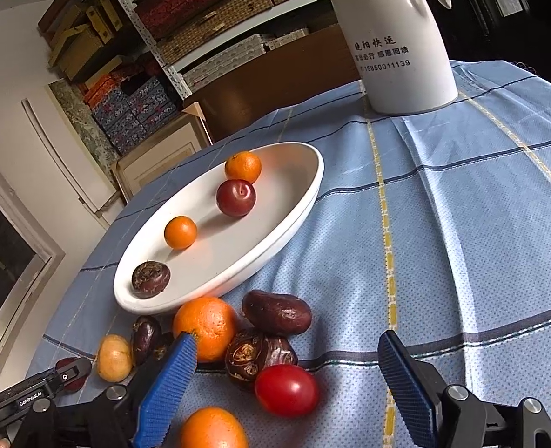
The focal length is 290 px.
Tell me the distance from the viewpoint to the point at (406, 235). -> 18.6 centimeters, roughly.
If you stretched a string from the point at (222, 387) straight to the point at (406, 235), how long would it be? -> Best guess: 16.2 centimeters.
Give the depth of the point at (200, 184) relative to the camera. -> That's 39.9 centimeters.
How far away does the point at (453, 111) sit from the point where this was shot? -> It's 29.7 centimeters away.
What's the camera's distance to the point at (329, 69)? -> That's 102.8 centimeters.
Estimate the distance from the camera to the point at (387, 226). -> It's 20.3 centimeters away.
